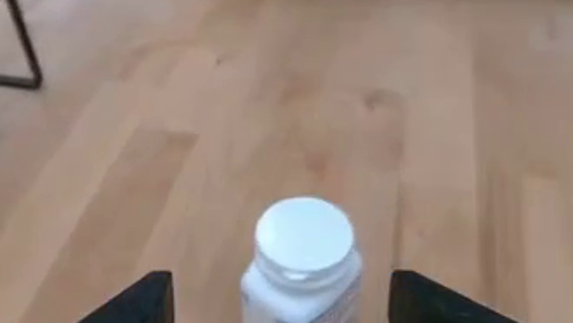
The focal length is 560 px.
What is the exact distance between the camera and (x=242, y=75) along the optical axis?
0.452 metres

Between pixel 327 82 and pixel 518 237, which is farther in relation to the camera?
pixel 327 82

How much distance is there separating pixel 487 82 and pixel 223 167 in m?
0.217

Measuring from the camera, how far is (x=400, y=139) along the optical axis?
395 millimetres

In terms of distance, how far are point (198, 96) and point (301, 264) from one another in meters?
0.246

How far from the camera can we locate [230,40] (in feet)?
1.612

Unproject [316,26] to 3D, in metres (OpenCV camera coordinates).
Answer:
(0.025, -0.117, 0.509)

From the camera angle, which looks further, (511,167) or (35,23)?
(35,23)

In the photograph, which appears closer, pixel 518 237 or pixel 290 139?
pixel 518 237

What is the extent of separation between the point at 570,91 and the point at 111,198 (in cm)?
34.0

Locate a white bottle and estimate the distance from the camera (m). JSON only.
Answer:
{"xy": [301, 289], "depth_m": 0.217}

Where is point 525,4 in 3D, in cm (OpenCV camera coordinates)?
(21.2, -14.0, 54.1)

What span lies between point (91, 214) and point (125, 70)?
0.163 meters

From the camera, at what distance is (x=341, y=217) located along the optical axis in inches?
9.10

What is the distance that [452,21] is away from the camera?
0.517 meters

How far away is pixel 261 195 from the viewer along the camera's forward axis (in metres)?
0.353

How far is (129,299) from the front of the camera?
3.44 inches

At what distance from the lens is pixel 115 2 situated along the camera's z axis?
1.796 feet
